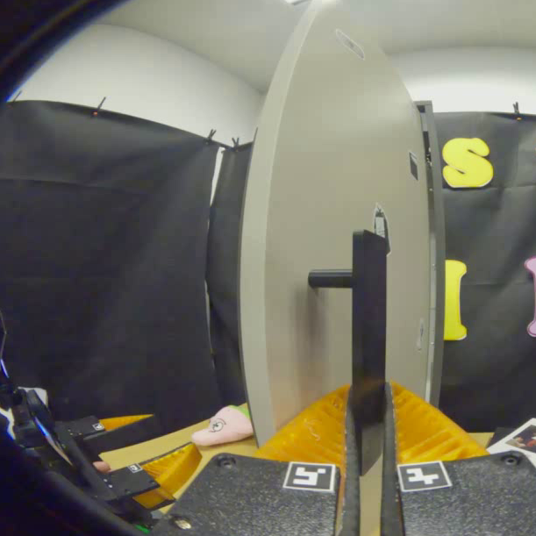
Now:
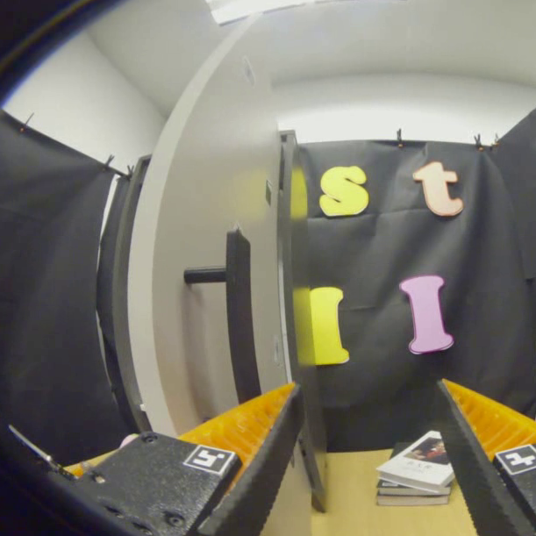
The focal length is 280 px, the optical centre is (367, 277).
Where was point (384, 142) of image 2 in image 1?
[502, 115]
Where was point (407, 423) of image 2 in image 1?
[511, 407]
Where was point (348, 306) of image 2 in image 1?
[471, 281]
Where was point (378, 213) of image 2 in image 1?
[503, 187]
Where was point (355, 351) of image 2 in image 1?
[473, 328]
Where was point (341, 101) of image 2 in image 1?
[449, 71]
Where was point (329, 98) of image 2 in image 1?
[436, 68]
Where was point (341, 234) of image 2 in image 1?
[466, 207]
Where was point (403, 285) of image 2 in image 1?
[528, 263]
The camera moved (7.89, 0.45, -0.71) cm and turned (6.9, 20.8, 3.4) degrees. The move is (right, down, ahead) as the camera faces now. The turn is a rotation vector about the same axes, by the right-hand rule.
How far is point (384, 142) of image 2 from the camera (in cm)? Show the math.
Same point in image 1: (502, 115)
Lens distortion: too large to triangulate
Depth ≈ 107.1 cm
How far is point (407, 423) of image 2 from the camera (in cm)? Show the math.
Same point in image 1: (511, 407)
Lens distortion: too large to triangulate
Depth ≈ 81.5 cm
